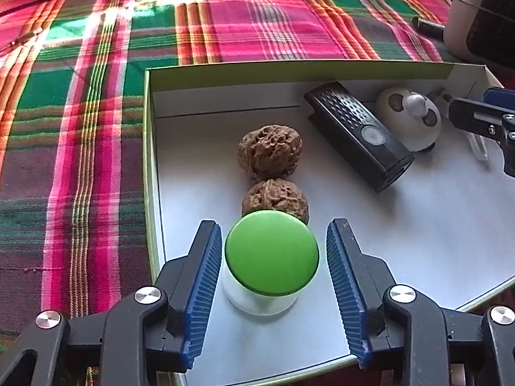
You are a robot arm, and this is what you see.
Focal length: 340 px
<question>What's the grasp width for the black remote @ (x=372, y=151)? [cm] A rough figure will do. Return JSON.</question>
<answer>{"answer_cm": 3}</answer>
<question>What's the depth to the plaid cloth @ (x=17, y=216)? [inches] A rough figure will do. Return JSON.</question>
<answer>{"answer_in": 5}</answer>
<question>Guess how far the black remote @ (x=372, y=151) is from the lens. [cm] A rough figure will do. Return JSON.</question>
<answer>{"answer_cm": 17}</answer>
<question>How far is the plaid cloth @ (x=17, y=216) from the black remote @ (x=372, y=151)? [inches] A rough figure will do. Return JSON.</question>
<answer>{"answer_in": 7}</answer>
